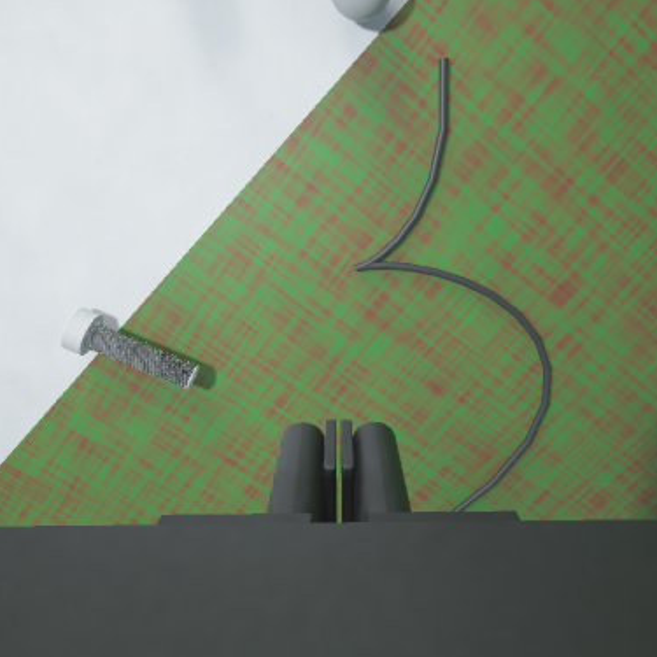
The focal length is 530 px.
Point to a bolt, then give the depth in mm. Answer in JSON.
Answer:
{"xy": [123, 347], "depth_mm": 372}

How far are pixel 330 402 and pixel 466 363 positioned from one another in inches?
4.15

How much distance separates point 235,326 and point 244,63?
0.17m

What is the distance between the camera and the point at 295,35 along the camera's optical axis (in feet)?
1.08

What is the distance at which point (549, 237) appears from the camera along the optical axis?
35.9 centimetres

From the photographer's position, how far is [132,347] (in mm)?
372

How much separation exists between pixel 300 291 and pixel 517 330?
6.20 inches

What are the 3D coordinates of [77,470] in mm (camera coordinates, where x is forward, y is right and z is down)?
(428, -200, 114)

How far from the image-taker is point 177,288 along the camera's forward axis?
1.246 ft

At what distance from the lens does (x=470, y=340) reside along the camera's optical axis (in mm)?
383

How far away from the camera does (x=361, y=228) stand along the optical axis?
362 mm

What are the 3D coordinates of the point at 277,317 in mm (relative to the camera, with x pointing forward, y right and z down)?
(383, -36, -7)

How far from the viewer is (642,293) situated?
14.46 inches

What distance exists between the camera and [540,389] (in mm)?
392

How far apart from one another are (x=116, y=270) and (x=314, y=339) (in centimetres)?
14.6
